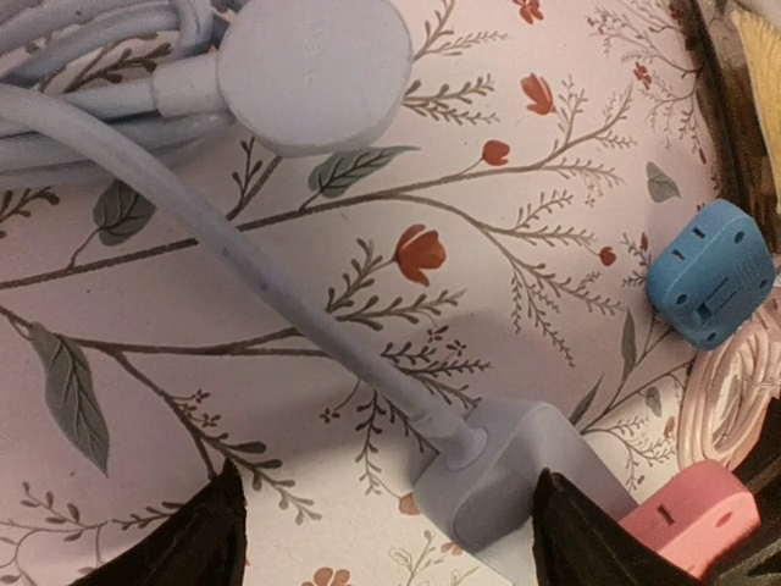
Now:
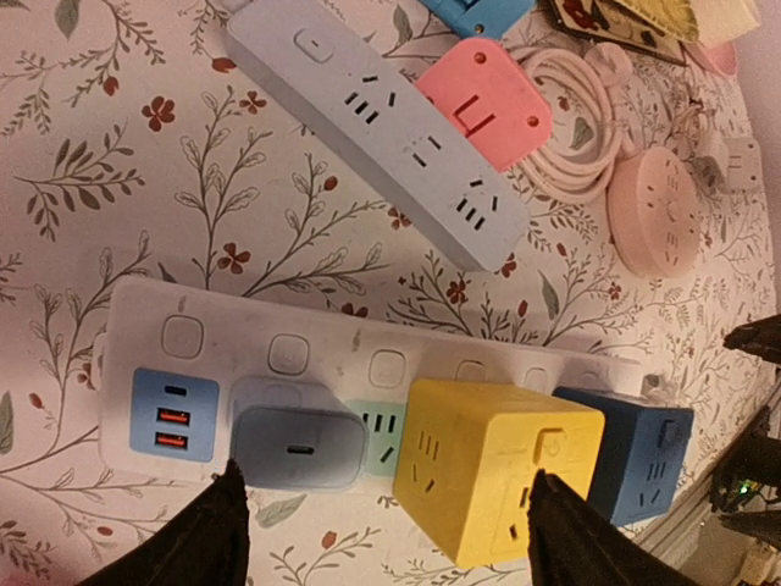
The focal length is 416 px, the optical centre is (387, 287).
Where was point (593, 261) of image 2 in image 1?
hidden
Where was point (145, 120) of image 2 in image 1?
out of view
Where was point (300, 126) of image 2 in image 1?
hidden
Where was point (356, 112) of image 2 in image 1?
hidden
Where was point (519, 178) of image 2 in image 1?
hidden
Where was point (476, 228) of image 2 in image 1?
out of view
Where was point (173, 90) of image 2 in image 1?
[345, 556]
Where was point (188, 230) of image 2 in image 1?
out of view
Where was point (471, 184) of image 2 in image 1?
hidden
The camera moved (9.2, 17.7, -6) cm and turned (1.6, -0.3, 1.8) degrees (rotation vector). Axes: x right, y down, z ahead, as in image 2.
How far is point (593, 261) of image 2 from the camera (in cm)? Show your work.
Match in image 1: hidden, so can't triangulate
Estimated depth ≈ 26.0 cm
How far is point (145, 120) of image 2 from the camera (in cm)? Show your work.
Match in image 1: out of view, so can't triangulate
Estimated depth ≈ 16.0 cm
